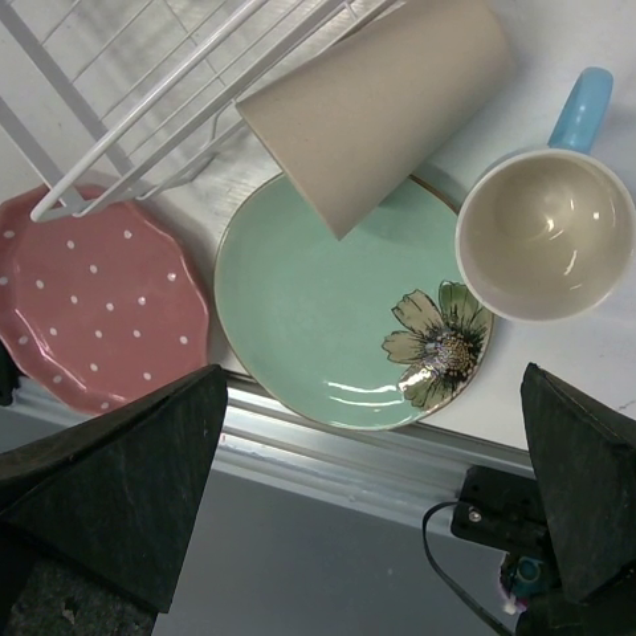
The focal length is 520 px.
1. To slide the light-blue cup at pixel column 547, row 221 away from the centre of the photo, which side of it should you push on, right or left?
Left
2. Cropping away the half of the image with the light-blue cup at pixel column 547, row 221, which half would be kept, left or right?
Left
